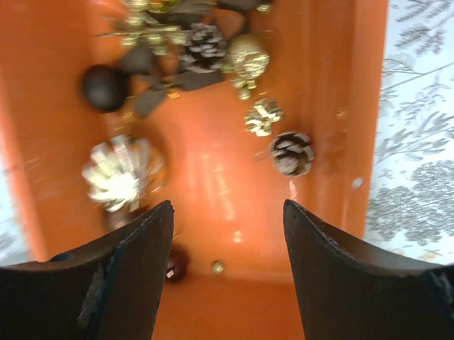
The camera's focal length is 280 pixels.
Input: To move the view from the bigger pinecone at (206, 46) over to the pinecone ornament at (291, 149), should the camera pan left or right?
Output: Right
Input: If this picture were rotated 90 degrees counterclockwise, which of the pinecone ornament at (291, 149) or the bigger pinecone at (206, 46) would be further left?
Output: The bigger pinecone
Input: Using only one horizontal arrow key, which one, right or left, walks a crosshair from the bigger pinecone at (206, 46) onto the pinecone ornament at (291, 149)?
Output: Right
